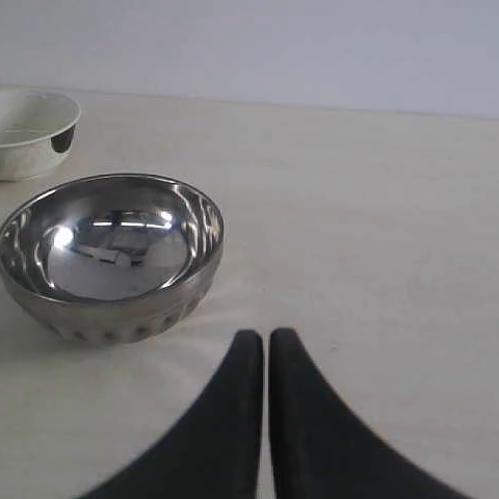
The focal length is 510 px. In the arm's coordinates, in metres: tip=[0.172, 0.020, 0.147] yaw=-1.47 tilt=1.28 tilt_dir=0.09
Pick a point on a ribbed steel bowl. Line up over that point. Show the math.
Ribbed steel bowl: pixel (110, 256)
Spot straight below the gripper: below the image
Offset right in the image ≈ -0.112 m
Offset up in the image ≈ 0.225 m
Image right, in the arm's axes = (cos(yaw), sin(yaw)) = (cos(-1.47), sin(-1.47)) = (0.101, -0.995)
Image up, in the arm's axes = (-sin(yaw), cos(yaw)) = (0.995, 0.101)
Move = offset right × image right + offset up × image up = -0.112 × (0.101, -0.995) + 0.225 × (0.995, 0.101) = (0.213, 0.134) m
Goal = tip + move = (0.172, 0.020) + (0.213, 0.134) = (0.385, 0.154) m
Distance to move = √(0.213² + 0.134²) = 0.252 m
Lined up to begin with (within 0.02 m)? 0.252 ≥ 0.02, so no
